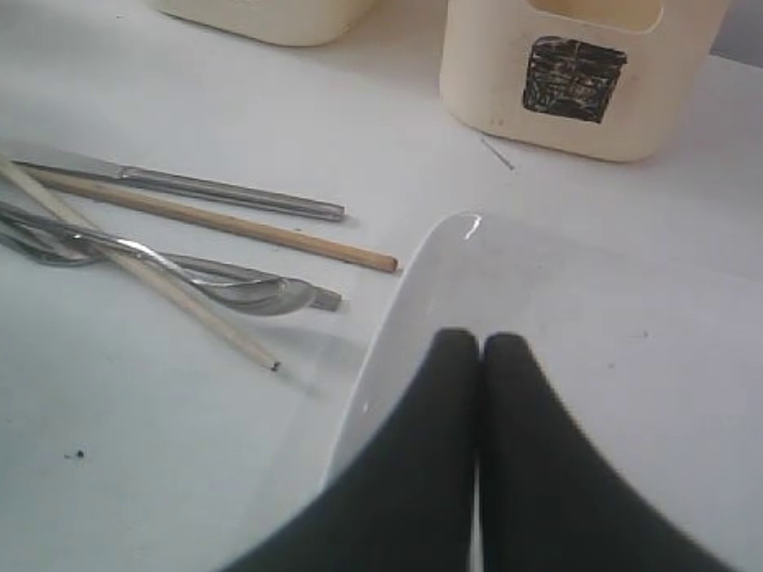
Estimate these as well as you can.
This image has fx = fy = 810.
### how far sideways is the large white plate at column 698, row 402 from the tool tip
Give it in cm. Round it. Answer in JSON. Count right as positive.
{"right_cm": 10}

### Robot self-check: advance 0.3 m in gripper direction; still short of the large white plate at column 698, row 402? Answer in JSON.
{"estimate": false}

